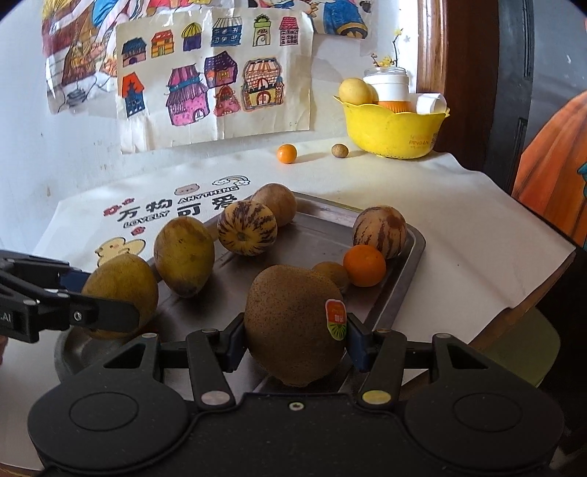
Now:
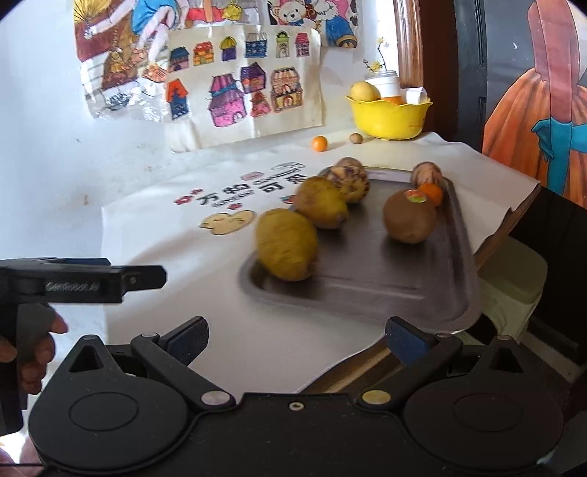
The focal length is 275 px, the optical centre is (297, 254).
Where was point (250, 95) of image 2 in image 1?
[215, 91]
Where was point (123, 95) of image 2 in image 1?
[81, 91]
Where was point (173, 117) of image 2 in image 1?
[128, 114]
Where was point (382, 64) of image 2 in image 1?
[394, 60]
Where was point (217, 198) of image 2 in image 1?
[134, 215]
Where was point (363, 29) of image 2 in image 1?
[378, 18]
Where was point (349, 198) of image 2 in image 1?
[239, 249]
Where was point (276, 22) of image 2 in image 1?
[256, 4]
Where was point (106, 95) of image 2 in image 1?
[66, 91]
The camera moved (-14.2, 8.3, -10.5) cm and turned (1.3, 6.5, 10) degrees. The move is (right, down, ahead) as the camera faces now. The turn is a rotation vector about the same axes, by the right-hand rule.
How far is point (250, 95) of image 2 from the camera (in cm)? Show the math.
Match in image 1: (215, 91)
Lens distortion: too large to triangulate
Depth by eye ~ 50.4 cm
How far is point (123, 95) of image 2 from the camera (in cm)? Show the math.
Match in image 1: (81, 91)
Lens distortion: too large to triangulate
Depth by eye ~ 37.1 cm
